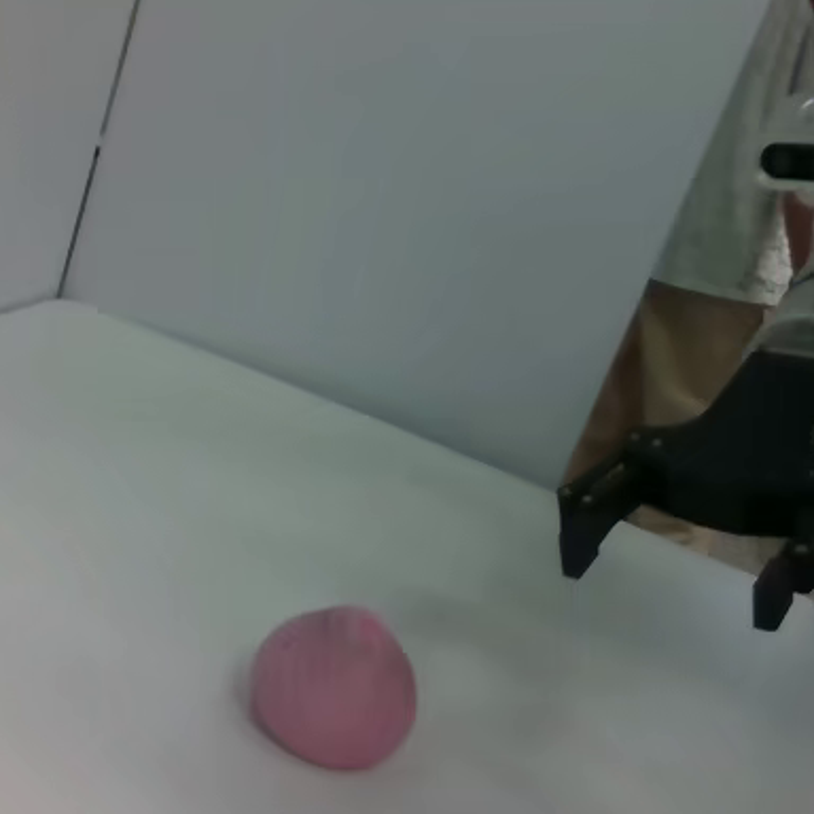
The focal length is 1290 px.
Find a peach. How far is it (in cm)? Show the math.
Position in the image: (335, 687)
Endpoints: (249, 687), (414, 687)
Size in pixels = 414 - 249 = 165 px
Physical size: about 6.3 cm
Distance = focal length * physical size / size in pixels = 1290 * 6.3 / 165 = 49.3 cm
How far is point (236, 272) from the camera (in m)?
0.886
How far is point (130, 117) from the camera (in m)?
0.869
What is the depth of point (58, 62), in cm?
77.6
